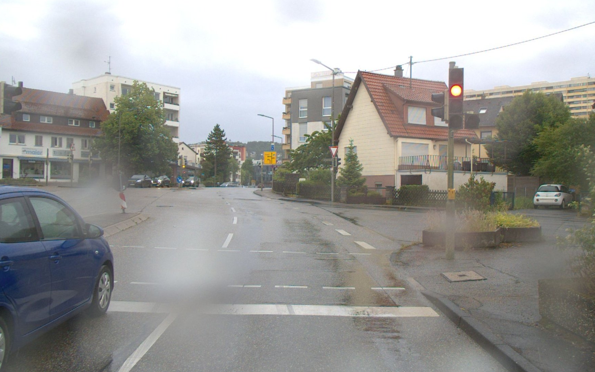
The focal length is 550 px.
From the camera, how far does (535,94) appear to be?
148 ft

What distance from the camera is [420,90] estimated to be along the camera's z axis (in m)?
41.7

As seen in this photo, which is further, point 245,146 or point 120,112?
point 120,112

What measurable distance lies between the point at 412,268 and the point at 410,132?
29.4m

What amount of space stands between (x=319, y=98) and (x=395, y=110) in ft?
98.4

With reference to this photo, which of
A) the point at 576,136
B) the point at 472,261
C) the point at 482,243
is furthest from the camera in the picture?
the point at 576,136

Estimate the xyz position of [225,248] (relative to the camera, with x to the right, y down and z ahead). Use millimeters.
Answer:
(-1602, 1314, 12303)

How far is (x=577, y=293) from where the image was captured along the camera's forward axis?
4.88 metres

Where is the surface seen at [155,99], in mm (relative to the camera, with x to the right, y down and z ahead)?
(-20170, -11657, 78663)

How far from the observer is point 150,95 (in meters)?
78.4

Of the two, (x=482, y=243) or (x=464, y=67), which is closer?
(x=464, y=67)

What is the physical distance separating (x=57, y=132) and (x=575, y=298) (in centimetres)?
8185

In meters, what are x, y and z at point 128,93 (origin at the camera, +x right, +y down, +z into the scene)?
(-24.06, -12.66, 79.31)

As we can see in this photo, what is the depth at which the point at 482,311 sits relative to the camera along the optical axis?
19.2 ft

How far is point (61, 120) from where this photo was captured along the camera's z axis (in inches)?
3121

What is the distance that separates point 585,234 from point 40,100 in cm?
8579

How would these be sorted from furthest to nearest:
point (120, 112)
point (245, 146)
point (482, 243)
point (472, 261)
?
point (120, 112) > point (245, 146) > point (482, 243) > point (472, 261)

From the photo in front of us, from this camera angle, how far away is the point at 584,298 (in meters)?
4.80

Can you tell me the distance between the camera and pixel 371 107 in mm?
39814

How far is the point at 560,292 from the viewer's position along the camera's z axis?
528 cm

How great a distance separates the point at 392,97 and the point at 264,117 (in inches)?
1154

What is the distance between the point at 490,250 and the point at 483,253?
541 mm

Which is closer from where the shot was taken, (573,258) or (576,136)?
(573,258)
